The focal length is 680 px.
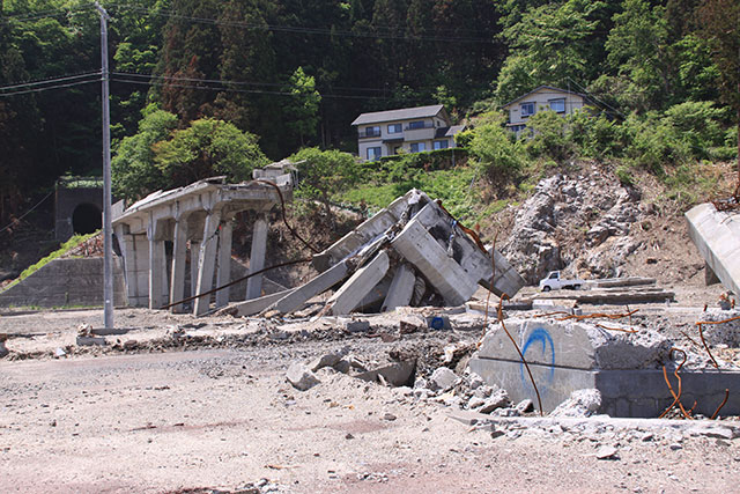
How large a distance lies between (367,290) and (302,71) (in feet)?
144

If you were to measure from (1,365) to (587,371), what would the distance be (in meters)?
12.9

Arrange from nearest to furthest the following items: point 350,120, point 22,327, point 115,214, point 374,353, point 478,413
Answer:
1. point 478,413
2. point 374,353
3. point 22,327
4. point 115,214
5. point 350,120

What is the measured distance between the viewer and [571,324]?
7.60 metres

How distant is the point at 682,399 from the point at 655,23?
48870 mm

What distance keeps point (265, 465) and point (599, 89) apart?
164 feet

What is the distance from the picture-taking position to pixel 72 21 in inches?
2704

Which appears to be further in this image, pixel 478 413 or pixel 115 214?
pixel 115 214

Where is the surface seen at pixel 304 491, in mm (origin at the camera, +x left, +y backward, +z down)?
(518, -5387, 1936)

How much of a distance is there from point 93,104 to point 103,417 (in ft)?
198

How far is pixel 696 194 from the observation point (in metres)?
31.0

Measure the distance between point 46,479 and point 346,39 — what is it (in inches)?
2664

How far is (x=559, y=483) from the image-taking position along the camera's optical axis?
17.1 feet

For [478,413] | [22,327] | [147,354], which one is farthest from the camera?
[22,327]

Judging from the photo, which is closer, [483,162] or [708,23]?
[708,23]

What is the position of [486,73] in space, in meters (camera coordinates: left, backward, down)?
(-12.22, -71.38, -18.24)

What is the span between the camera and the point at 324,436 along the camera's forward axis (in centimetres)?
717

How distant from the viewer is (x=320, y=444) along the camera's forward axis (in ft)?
22.4

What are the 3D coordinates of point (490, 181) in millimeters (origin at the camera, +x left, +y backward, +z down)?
(-7092, -39844, -3868)

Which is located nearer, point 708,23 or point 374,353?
point 374,353

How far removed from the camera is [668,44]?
47438mm

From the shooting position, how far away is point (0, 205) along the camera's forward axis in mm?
51312

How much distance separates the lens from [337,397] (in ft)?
29.1
